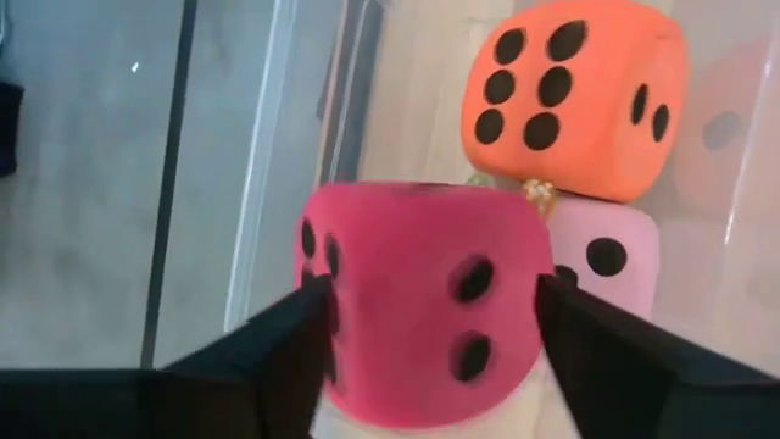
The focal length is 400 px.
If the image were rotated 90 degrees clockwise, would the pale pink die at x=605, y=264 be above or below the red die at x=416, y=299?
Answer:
Below
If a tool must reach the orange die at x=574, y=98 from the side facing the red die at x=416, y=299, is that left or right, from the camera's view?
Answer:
Left
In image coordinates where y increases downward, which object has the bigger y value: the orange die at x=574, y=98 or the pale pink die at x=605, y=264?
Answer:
The pale pink die
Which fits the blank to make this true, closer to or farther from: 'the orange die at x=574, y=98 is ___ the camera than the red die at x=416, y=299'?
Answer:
Farther from
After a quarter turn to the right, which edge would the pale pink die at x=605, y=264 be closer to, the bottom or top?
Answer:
Bottom
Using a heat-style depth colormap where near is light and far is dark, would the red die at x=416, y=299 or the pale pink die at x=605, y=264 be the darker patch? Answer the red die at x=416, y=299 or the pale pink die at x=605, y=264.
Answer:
The pale pink die
